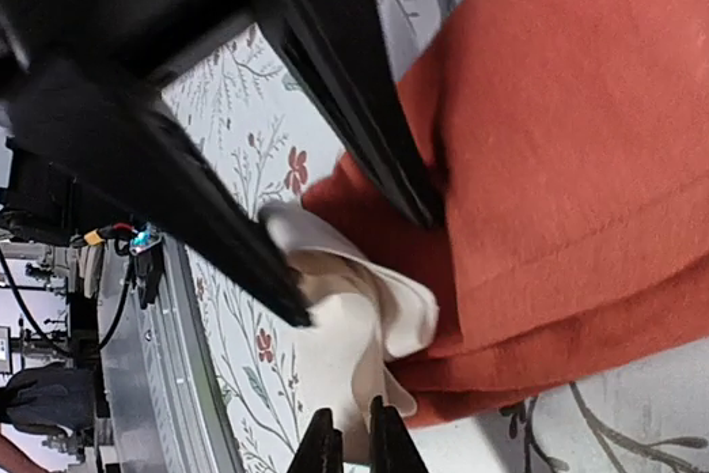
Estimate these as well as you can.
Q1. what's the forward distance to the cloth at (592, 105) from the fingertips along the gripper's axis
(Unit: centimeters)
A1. 0.9

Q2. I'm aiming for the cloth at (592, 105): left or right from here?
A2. right

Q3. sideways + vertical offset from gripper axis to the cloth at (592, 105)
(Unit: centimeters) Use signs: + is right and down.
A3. [4.1, -6.9]

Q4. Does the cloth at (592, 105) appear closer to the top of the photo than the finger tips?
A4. yes

